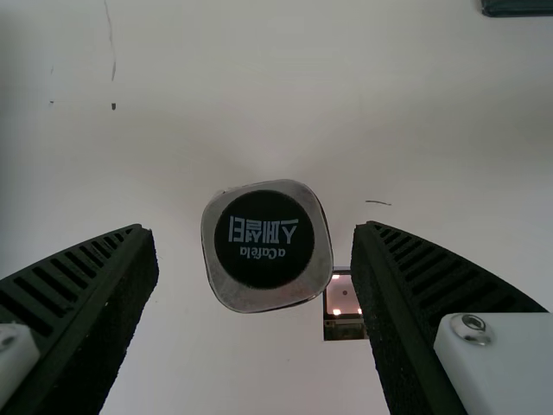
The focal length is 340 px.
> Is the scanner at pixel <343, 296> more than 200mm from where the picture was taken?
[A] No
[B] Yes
B
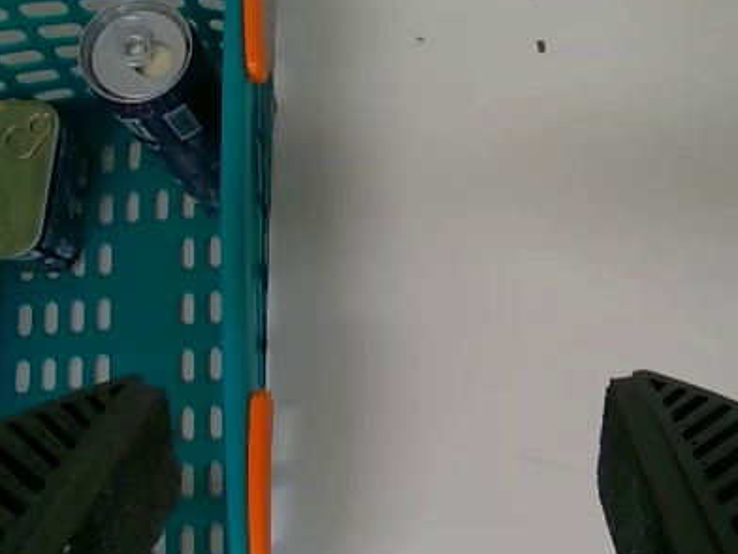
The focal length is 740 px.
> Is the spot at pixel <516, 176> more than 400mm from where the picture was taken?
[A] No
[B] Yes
A
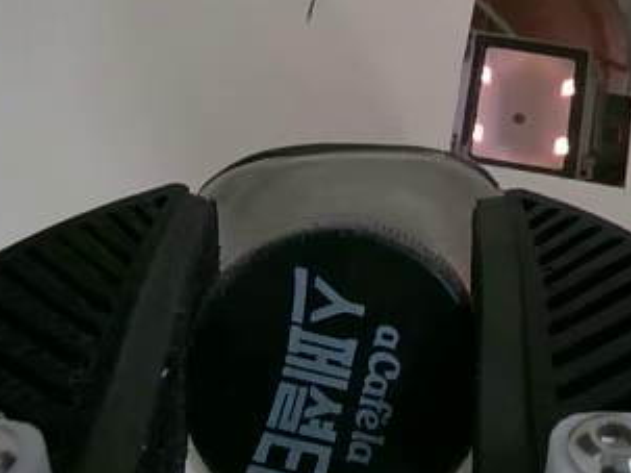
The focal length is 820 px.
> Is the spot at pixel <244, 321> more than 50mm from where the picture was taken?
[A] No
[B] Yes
B
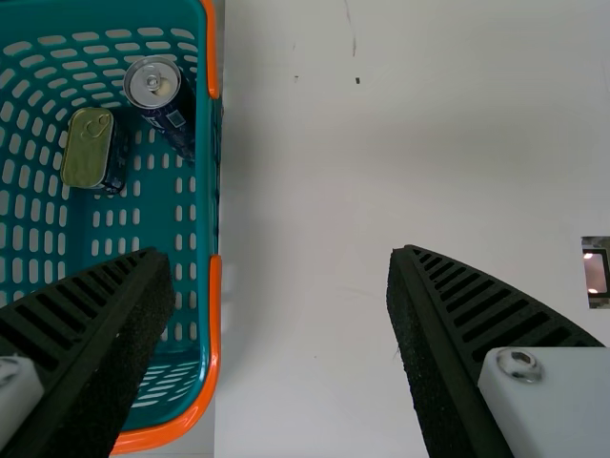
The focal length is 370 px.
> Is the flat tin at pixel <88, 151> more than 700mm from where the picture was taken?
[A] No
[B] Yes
A
